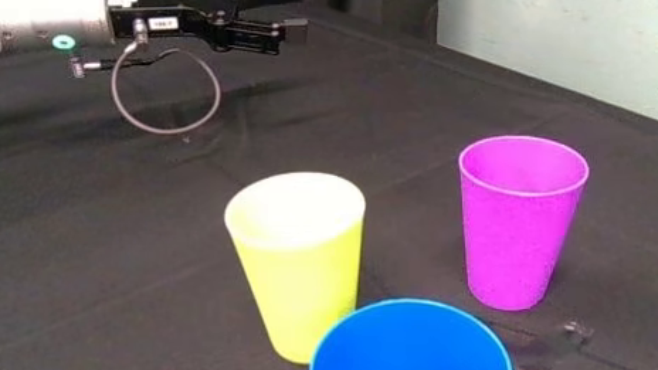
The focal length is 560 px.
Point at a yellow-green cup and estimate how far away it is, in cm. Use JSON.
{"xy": [298, 261], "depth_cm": 23.3}
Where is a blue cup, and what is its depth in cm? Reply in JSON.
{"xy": [411, 363], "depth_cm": 21.4}
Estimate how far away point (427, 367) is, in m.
0.21
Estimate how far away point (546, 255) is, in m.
0.28
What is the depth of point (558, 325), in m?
0.30
